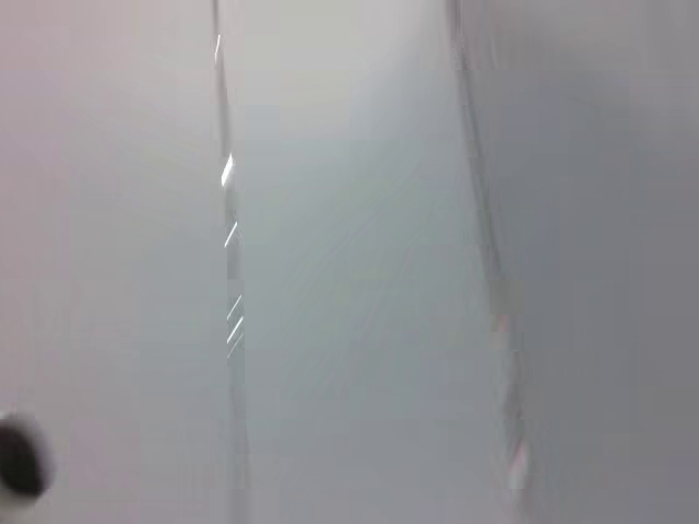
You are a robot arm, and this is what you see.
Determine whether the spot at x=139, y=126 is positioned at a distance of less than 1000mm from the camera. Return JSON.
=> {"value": true}
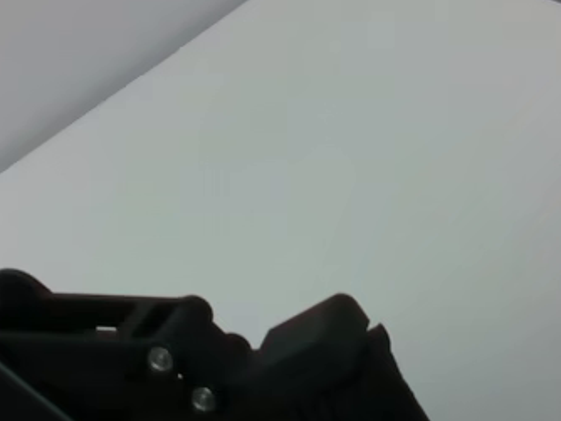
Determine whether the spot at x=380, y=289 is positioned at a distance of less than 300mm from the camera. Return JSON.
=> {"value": false}
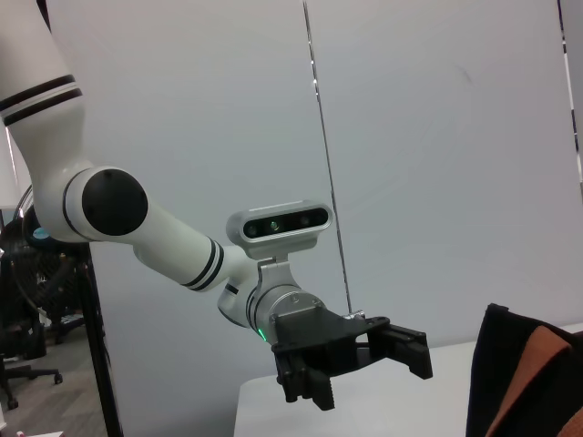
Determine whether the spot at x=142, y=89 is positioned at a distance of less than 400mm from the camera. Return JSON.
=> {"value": false}
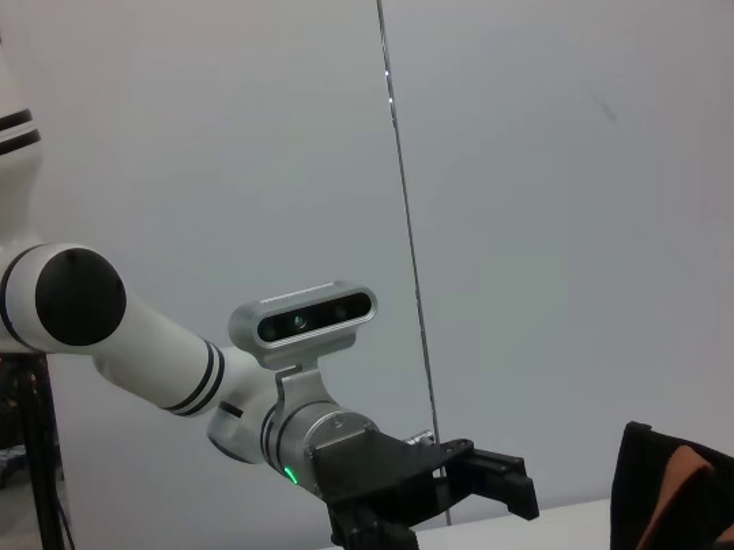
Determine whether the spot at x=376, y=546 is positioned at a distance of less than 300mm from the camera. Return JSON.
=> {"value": false}
